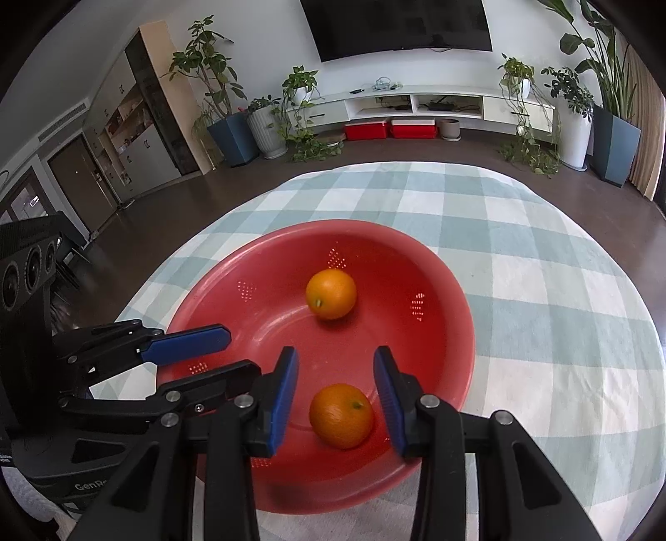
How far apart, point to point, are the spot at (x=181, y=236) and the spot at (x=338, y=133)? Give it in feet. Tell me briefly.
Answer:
Best guess: 5.0 ft.
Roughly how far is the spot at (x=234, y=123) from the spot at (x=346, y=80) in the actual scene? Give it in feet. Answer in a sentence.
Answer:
It comes to 3.5 ft.
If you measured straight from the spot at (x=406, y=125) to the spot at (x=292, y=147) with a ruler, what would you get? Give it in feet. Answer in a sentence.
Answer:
They're about 3.5 ft apart.
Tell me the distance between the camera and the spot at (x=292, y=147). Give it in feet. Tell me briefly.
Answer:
Maybe 6.8 ft.
